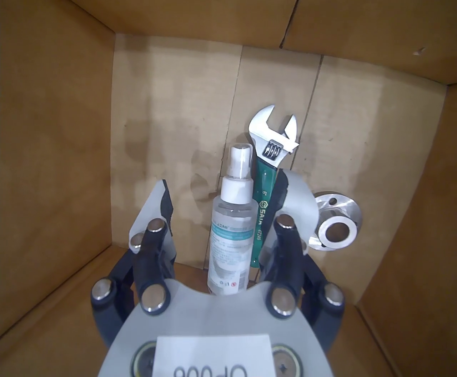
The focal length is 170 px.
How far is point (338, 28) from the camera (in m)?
0.088
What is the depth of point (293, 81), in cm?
13.0
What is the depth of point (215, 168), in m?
0.159
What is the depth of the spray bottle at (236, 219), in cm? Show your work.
Actual span ≈ 3.3 cm
Edge pixels: (211, 217), (255, 221)
Apparent span = √((255 - 211)² + (221 - 217)²) = 44 px
Depth = focal length · actual span / apparent span = 170 · 3.3 / 44 = 12.8 cm
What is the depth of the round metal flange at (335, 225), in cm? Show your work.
Actual span ≈ 4.8 cm
Edge pixels: (332, 250), (340, 194)
Apparent span = √((340 - 332)² + (250 - 194)²) = 57 px
Depth = focal length · actual span / apparent span = 170 · 4.8 / 57 = 14.3 cm
